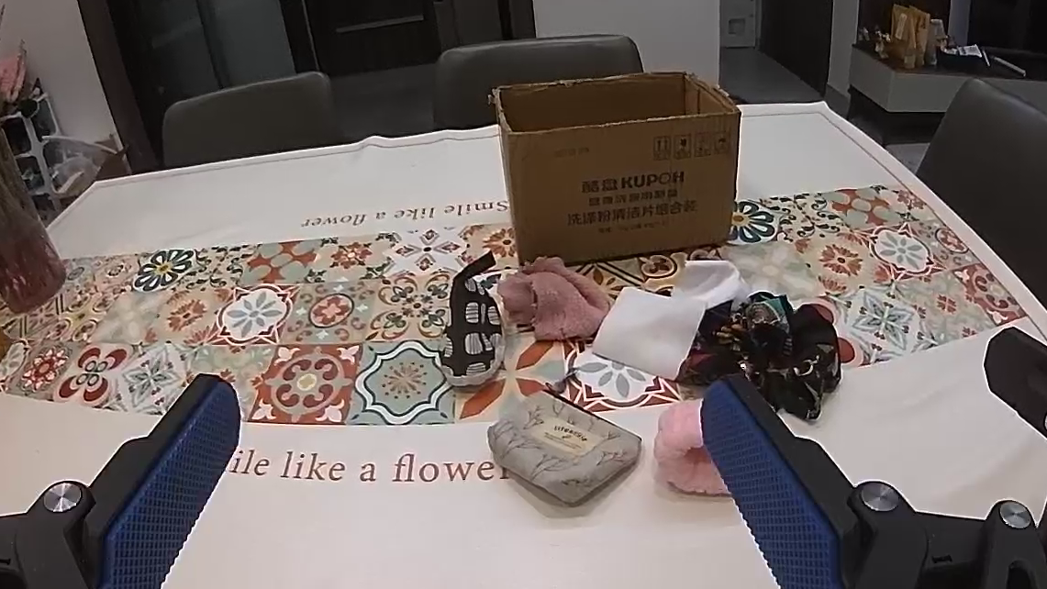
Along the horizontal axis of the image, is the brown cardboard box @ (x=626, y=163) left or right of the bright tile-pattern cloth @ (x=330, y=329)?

Right.

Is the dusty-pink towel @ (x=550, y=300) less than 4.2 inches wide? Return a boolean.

True

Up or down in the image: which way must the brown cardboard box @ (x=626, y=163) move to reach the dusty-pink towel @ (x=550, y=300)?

Down.

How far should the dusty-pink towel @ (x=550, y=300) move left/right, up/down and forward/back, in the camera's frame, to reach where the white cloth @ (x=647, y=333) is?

Right by 3.1 inches, then down by 1.0 inches, then back by 1.4 inches.

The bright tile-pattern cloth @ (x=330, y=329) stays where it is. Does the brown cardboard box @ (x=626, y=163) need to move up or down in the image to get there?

Down.

